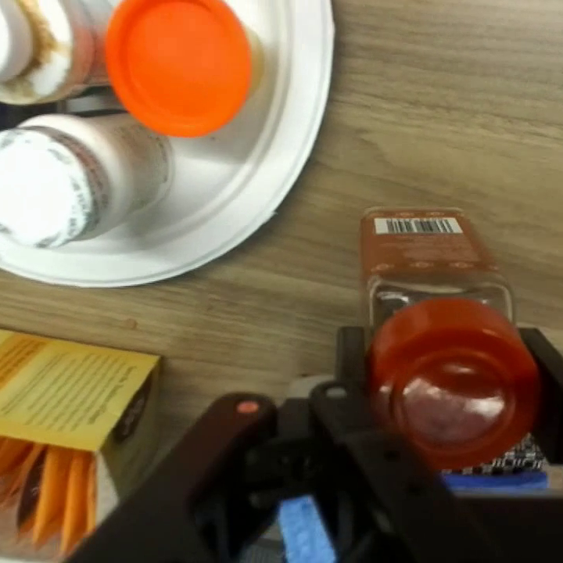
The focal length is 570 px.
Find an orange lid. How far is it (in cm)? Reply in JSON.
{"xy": [178, 44], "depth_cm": 19.8}
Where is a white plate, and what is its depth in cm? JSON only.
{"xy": [241, 165], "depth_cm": 25.5}
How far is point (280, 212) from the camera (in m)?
0.27
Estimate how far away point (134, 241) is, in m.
0.27
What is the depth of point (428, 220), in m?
0.20
